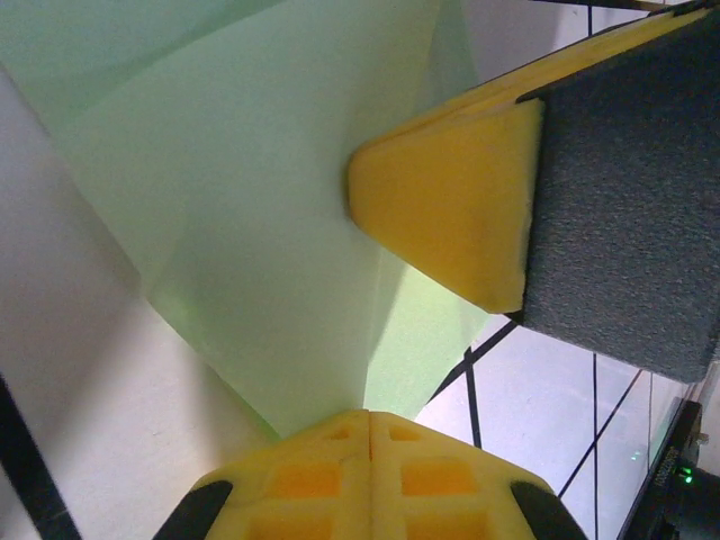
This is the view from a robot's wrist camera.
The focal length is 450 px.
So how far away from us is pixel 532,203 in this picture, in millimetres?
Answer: 66 mm
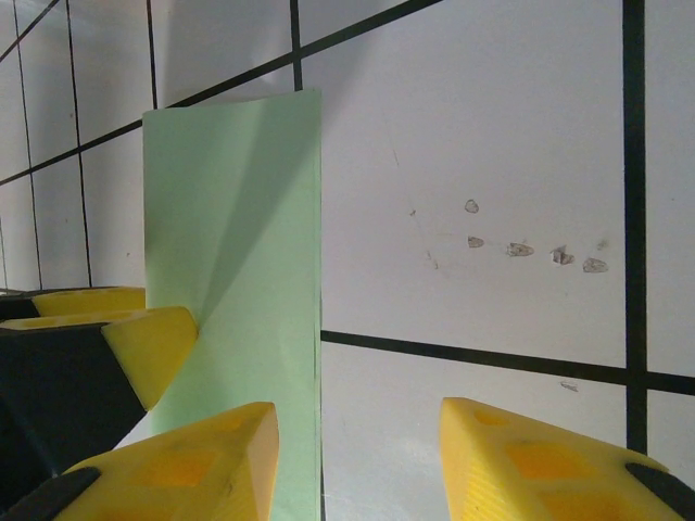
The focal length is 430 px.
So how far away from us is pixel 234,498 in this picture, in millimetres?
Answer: 65 mm
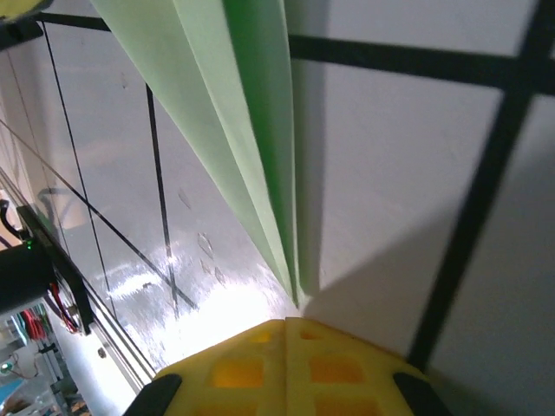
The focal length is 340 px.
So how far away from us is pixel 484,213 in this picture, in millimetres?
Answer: 51 mm
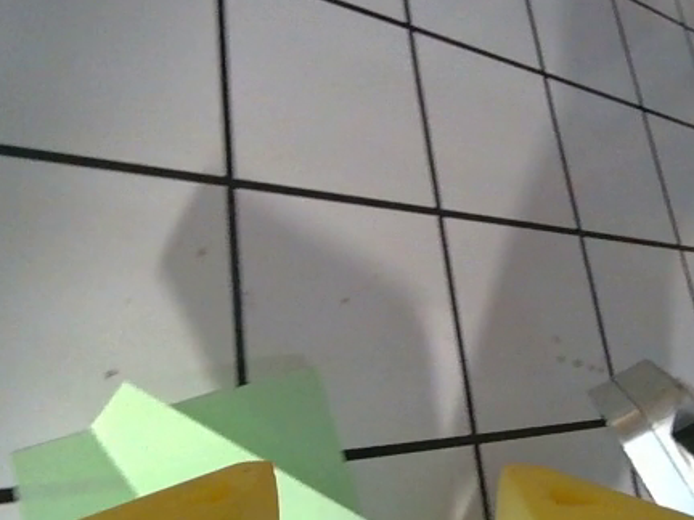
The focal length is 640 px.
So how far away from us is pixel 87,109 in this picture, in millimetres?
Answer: 214 mm
